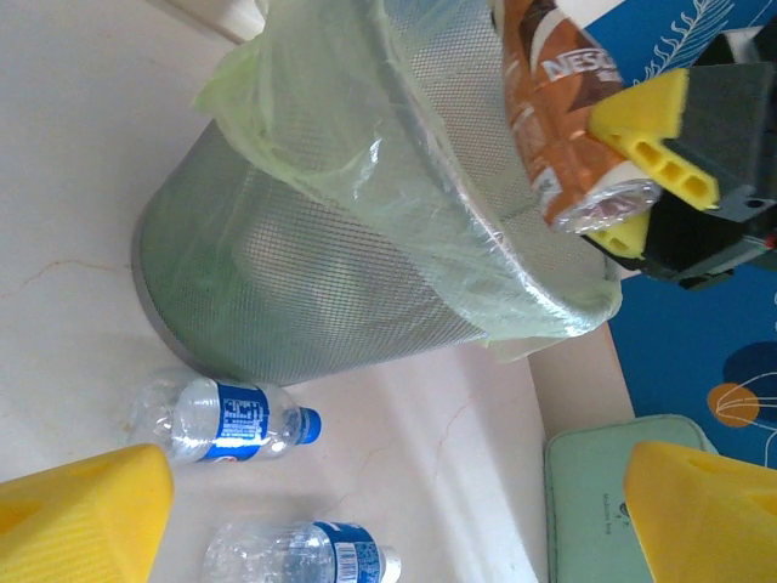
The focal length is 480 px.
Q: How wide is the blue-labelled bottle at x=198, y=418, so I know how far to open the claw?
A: 51 mm
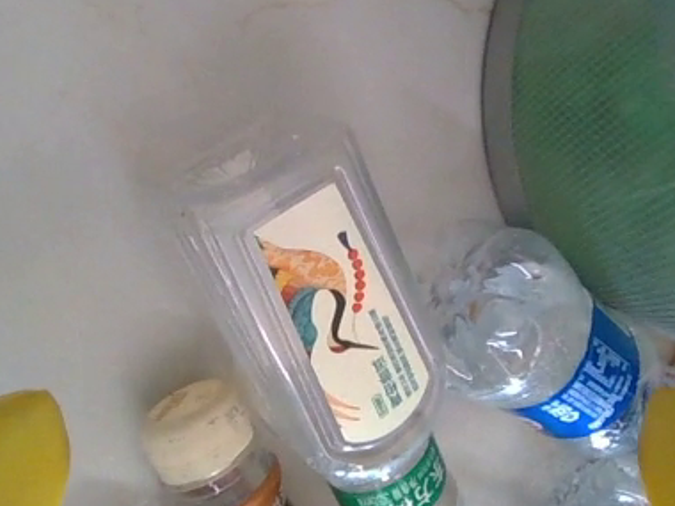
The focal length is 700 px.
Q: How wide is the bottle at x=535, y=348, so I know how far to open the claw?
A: 50 mm
